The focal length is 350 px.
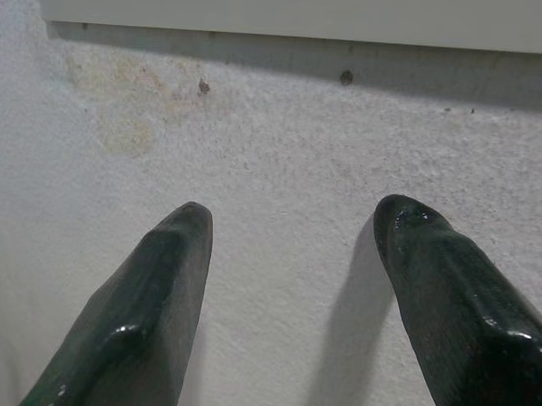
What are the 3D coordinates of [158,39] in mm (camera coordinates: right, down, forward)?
(-42, -61, 127)

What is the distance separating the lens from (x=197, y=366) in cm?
20.0

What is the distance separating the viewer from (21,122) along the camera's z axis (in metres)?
0.201

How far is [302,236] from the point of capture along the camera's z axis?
12.3 centimetres

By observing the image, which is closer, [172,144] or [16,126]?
[172,144]

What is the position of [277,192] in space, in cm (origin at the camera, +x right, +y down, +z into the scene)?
(0.2, -0.4, 12.2)

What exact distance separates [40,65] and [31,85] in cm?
1.8

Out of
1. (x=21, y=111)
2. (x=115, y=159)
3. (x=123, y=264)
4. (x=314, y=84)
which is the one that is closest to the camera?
(x=123, y=264)

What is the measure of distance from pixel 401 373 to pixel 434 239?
0.067 meters

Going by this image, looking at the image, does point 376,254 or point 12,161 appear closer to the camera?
point 376,254

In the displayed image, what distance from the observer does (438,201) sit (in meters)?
0.094

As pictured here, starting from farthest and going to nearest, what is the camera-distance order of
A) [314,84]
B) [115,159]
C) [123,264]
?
[115,159] → [314,84] → [123,264]

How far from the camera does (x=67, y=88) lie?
0.542 feet

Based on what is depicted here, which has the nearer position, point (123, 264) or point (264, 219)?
point (123, 264)

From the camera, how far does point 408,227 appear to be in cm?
9.4

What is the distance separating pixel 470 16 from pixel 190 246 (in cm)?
7.8

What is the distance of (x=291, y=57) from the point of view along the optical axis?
0.103m

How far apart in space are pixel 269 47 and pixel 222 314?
0.121 meters

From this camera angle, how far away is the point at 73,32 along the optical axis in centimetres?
14.9

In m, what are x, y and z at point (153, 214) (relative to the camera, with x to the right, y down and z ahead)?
(-0.056, 0.006, 0.167)

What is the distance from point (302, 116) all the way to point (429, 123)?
36mm

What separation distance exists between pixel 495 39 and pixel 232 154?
84 millimetres

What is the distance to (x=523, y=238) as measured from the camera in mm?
86
